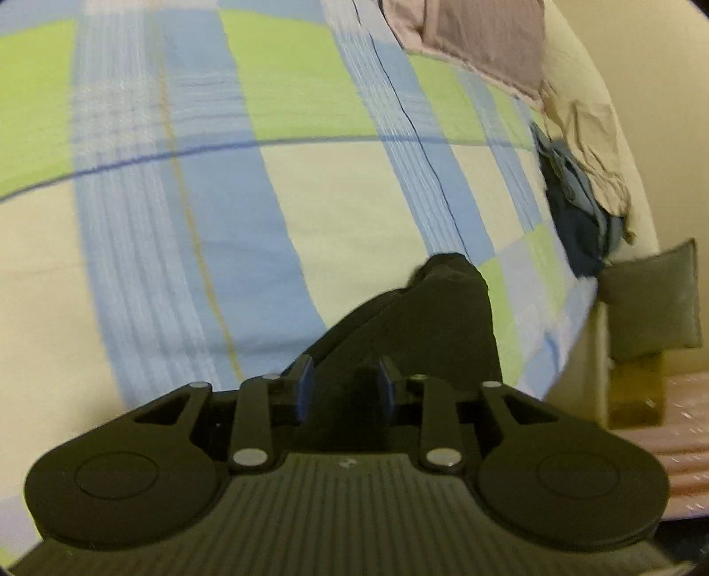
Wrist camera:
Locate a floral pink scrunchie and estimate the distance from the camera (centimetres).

No floral pink scrunchie in this image

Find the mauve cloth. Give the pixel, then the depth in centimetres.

[482, 40], 51.0 cm

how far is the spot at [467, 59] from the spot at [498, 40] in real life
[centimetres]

14.9

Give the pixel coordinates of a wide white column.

No wide white column in this image

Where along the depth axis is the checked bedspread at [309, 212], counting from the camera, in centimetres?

25.2

